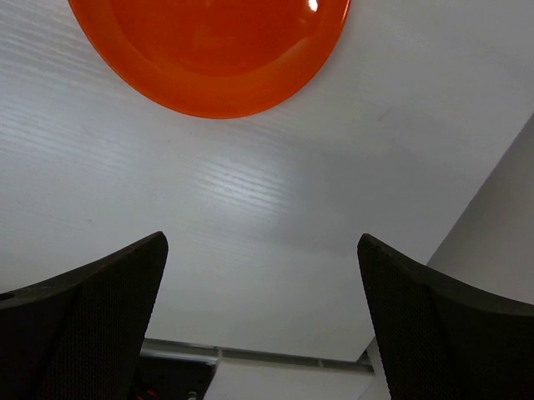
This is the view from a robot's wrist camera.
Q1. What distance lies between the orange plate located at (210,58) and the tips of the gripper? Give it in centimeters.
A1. 11.6

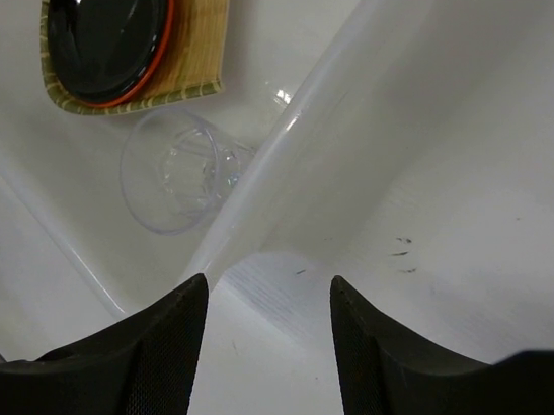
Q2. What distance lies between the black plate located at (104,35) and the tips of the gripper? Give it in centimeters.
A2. 30.9

